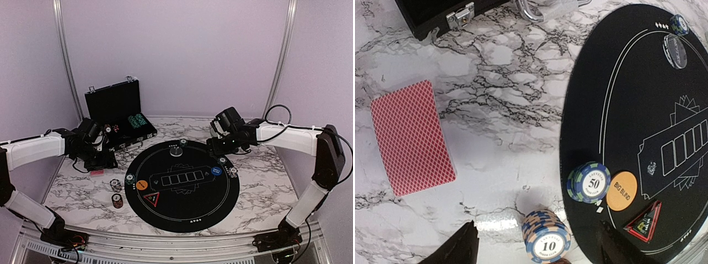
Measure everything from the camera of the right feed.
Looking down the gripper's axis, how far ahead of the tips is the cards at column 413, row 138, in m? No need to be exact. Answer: 0.06 meters
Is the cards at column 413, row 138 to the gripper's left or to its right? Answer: left
